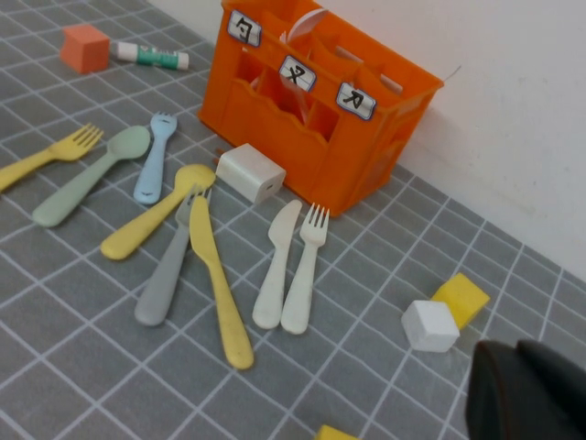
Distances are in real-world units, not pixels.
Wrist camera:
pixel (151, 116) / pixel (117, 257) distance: 20.4 cm
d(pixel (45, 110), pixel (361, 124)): 29.3 cm
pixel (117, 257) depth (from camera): 41.8 cm
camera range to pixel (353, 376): 41.6 cm
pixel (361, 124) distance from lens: 48.3 cm
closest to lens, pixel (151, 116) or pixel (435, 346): pixel (435, 346)
